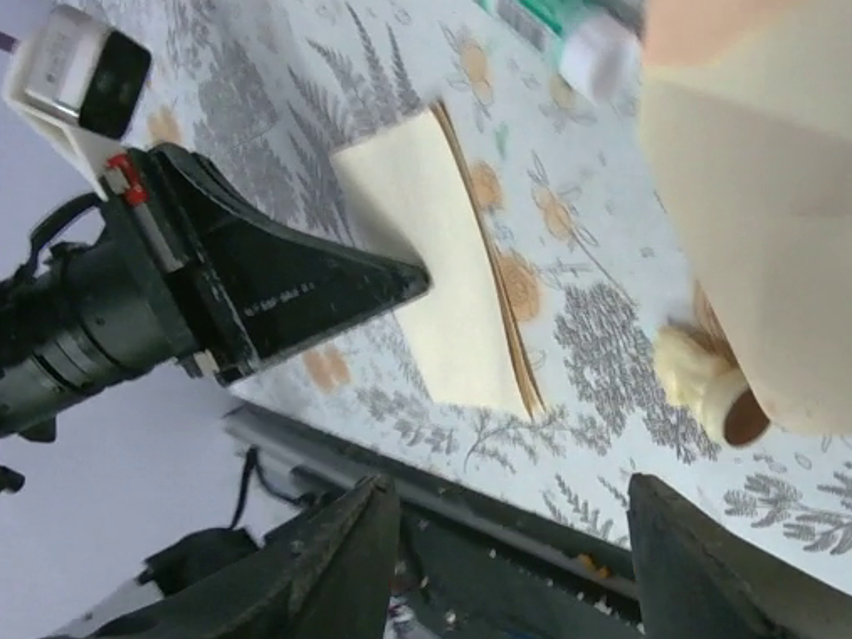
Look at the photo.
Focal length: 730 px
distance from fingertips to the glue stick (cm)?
12.1 cm
